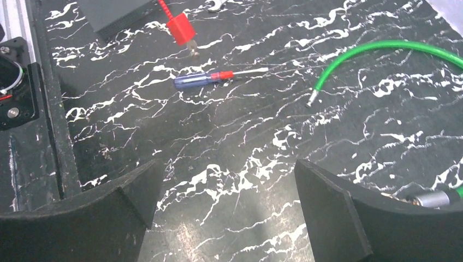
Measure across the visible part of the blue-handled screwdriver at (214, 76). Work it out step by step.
Actual size: about 16.3 cm
Opposite edges: (174, 83), (268, 69)
Apparent size = sqrt((268 - 174)^2 + (83 - 69)^2) = 95 px
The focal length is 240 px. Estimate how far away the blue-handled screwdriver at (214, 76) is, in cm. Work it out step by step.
Distance from the camera = focal length * actual size / apparent size = 240 * 16.3 / 95 = 41.2 cm
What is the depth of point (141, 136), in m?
0.395
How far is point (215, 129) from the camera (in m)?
0.390
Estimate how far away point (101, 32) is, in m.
0.451
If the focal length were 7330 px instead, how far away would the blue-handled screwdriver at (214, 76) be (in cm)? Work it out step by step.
Distance from the camera = focal length * actual size / apparent size = 7330 * 16.3 / 95 = 1257.7 cm
